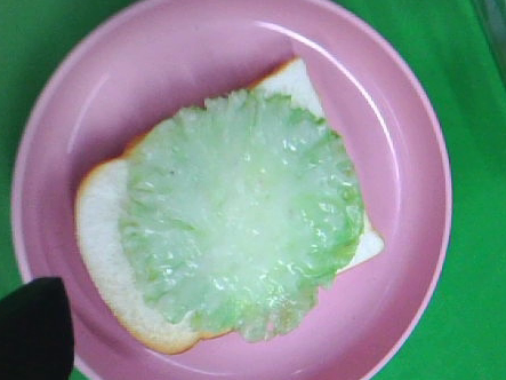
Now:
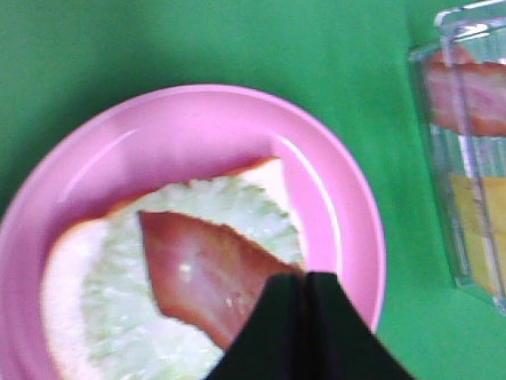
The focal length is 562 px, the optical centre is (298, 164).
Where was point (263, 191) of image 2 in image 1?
[289, 99]
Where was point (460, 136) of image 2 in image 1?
out of view
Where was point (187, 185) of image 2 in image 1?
[202, 107]
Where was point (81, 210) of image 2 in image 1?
[97, 150]
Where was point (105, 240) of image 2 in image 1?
[129, 180]
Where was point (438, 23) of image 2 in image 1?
out of view
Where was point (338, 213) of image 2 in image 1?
[385, 108]
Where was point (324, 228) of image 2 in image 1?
[372, 128]
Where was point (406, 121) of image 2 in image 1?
out of view
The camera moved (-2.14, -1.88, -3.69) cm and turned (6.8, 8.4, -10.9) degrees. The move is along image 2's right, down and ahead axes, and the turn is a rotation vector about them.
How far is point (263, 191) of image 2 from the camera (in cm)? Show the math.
Same point in image 1: (289, 99)
Lens distortion: small
Corrected for the turn = (289, 99) rotated by (-6.8, -8.4, 10.9) degrees = (213, 157)
Disparity in x = 213 − 263 = -50 px
Pixels from centre = 213 − 298 = -85 px
Depth = (focal length × move right − pixels from centre × move ahead) / disparity = (562 × (-2.14) − (-85) × (-3.69)) / (-50) = (-1202.68 − 313.65) / (-50) = -1516.33 / (-50) = 30.3 cm
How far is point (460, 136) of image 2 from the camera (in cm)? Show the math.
Same point in image 1: out of view, so can't triangulate
Depth ≈ 34.7 cm
